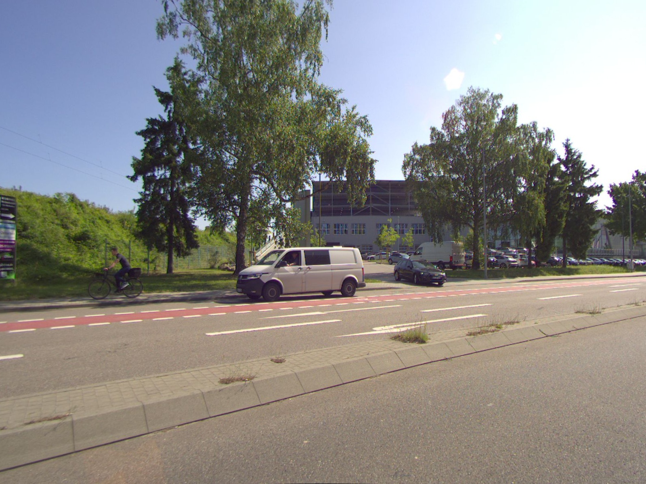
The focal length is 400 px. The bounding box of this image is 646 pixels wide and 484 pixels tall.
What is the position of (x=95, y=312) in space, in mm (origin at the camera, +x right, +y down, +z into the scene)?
(-6016, 1803, 10549)

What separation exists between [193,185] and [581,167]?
39.2 metres

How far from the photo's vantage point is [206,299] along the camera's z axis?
1448cm

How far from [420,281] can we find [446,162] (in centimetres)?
1566

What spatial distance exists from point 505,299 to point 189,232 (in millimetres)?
19224

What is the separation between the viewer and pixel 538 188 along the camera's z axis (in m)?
35.3

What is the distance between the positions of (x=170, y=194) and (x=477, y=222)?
25.2 metres

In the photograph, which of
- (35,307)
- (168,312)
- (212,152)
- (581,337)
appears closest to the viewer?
(581,337)

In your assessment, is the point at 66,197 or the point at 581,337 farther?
the point at 66,197

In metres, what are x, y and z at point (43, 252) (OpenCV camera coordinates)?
(-16.93, 0.61, 24.28)

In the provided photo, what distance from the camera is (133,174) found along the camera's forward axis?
88.2ft

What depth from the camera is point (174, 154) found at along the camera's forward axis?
82.8 ft

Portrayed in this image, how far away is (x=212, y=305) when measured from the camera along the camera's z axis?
1189 centimetres

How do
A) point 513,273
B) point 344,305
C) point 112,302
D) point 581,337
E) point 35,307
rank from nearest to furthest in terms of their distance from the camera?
point 581,337, point 344,305, point 35,307, point 112,302, point 513,273

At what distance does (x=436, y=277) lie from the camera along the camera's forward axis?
23612 mm

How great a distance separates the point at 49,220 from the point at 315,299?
2512 centimetres

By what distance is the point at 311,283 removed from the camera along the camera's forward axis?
15.2 m

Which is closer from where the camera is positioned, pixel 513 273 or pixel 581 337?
pixel 581 337

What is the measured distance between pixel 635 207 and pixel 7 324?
2640 inches

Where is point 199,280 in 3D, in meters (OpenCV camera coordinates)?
(-6.15, 1.86, 19.90)

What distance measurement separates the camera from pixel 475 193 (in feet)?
107

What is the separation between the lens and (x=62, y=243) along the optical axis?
27.2 m
